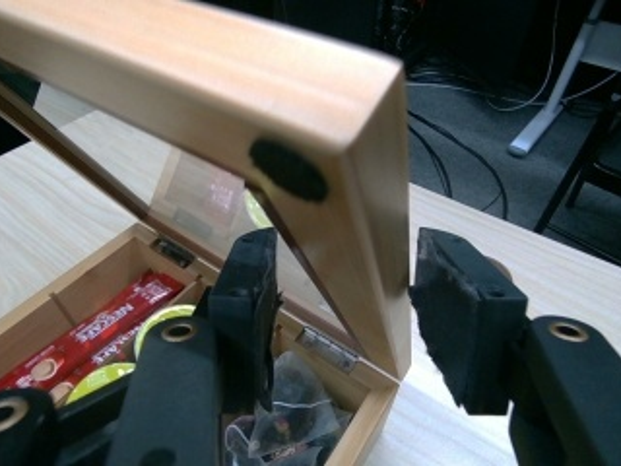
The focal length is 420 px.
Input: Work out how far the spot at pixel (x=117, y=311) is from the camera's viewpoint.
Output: I'd say 29.4 cm.
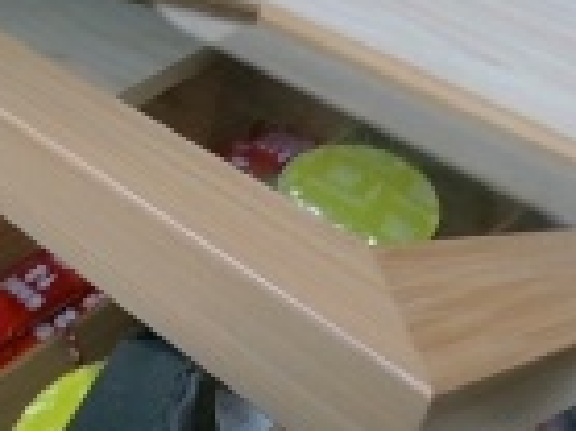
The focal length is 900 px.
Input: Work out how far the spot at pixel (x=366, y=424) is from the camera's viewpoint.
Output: I'd say 7.7 cm.
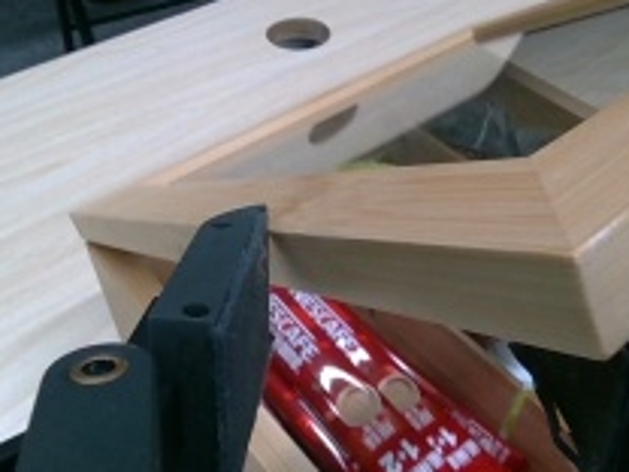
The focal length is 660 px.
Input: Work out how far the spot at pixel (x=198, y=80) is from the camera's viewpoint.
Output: I'd say 46.5 cm.
